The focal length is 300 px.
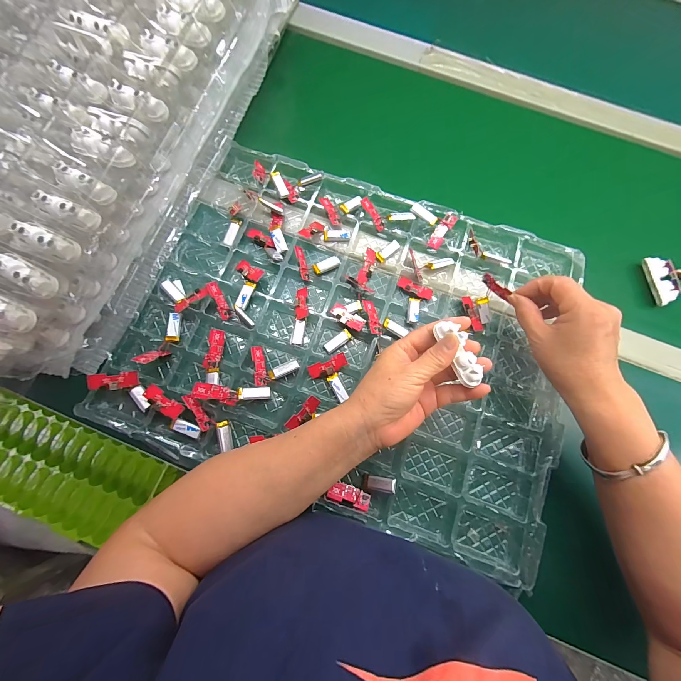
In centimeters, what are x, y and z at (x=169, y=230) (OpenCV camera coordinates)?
(-20.8, -13.3, 36.4)

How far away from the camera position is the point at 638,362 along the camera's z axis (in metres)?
0.36

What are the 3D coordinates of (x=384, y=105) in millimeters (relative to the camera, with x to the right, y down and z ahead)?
(81, -434, 553)

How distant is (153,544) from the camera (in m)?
0.23

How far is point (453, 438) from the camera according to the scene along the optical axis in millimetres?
328

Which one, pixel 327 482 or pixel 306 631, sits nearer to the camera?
pixel 306 631

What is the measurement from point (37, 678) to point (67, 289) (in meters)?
0.28

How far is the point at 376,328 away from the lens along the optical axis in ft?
1.08

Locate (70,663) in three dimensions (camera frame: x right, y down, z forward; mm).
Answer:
(-133, 159, 147)

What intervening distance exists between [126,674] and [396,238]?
16.15 inches

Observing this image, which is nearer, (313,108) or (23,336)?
(23,336)

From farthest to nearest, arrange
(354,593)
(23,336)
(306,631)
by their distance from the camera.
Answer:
1. (23,336)
2. (354,593)
3. (306,631)

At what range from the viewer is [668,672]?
0.741ft

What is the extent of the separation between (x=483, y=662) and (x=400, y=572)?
0.07 meters

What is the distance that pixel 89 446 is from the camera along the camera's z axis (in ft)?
1.94

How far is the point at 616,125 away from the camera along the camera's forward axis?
44.8 cm

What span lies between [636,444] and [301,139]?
648mm

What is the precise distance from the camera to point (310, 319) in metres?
0.36

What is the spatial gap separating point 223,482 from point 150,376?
0.528ft

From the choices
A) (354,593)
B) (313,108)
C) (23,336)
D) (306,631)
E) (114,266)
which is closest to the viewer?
(306,631)

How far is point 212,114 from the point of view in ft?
1.18

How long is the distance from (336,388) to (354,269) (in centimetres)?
15.0

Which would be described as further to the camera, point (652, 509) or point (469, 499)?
point (469, 499)
